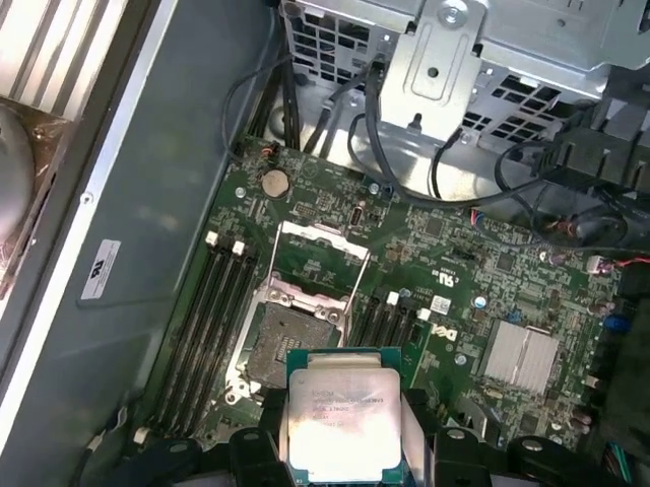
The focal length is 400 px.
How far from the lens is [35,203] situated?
1.053ft

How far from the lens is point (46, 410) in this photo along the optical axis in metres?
0.189

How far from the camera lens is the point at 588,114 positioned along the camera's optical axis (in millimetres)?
233

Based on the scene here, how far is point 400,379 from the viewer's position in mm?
160

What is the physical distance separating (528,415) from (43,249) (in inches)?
12.35

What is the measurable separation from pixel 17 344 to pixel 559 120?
0.313m

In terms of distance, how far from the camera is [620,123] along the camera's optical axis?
228mm

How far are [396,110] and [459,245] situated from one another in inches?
4.81

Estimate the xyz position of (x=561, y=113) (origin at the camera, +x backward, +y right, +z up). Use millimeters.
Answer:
(-250, 149, 85)

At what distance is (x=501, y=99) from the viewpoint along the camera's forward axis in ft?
0.851

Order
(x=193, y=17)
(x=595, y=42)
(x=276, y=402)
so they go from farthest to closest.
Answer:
(x=595, y=42)
(x=193, y=17)
(x=276, y=402)

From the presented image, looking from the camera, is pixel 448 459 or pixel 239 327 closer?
pixel 448 459

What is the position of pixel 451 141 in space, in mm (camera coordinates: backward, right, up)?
(-305, 98, 81)

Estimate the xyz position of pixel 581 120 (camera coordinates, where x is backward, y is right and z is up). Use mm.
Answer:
(-237, 154, 76)

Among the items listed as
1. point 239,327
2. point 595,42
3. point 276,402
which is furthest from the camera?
point 239,327

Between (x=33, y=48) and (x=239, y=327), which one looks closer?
(x=239, y=327)

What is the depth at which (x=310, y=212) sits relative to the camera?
0.302 metres

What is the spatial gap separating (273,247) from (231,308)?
2.18 inches

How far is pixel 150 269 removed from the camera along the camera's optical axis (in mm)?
245

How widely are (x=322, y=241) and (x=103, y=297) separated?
15.1 centimetres

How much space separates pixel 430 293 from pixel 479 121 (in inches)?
5.20

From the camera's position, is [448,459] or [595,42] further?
[595,42]

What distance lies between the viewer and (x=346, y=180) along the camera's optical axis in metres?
0.304
